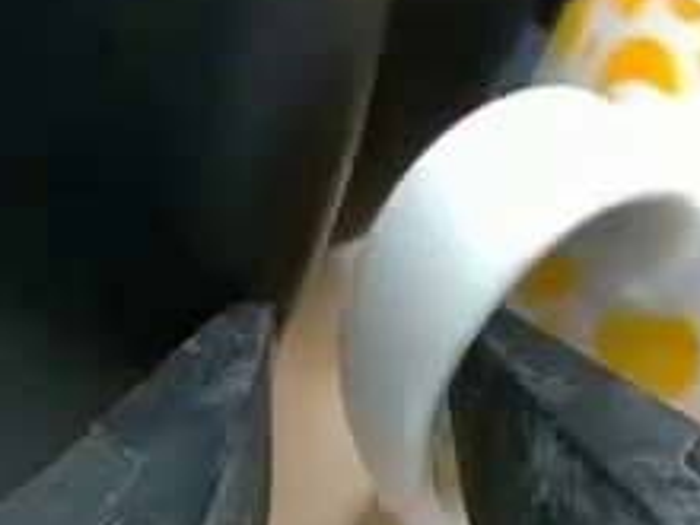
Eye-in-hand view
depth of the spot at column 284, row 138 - 10 centimeters
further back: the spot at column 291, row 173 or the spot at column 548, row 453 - the spot at column 291, row 173
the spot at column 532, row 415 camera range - 8 centimeters
